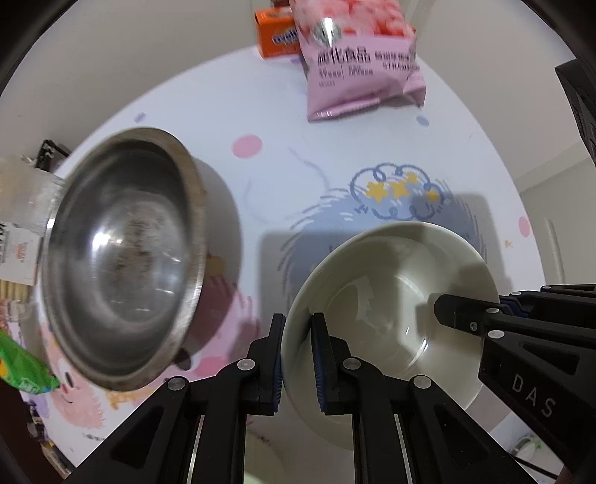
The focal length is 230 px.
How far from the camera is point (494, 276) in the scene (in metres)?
0.157

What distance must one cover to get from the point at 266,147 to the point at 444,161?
0.534 feet

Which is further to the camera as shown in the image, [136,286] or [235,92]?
[235,92]

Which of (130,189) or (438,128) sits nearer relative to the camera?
(130,189)

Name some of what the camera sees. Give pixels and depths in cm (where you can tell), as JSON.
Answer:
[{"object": "glass", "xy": [29, 197]}, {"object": "white ceramic bowl", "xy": [394, 298], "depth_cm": 14.0}, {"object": "pink snack bag", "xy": [357, 60]}, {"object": "green crisp bag", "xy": [26, 368]}, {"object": "large steel bowl", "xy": [123, 260], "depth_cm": 15.5}, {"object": "orange box", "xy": [277, 37]}]

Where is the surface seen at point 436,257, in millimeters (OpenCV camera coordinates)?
(73, -2, 107)

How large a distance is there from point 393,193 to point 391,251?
7.3cm

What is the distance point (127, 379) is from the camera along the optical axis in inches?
3.72

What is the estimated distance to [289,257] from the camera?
6.27 inches

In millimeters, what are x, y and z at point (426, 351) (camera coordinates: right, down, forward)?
(87, 62, 132)

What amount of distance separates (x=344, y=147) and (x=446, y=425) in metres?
0.189

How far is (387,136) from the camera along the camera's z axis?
0.171m

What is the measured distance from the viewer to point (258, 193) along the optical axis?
165mm

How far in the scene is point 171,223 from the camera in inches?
6.17

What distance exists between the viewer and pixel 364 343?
0.140m

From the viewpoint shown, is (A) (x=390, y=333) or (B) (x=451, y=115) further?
(B) (x=451, y=115)

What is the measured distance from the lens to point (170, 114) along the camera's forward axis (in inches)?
6.94

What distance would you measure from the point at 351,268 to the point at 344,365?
6.5 cm
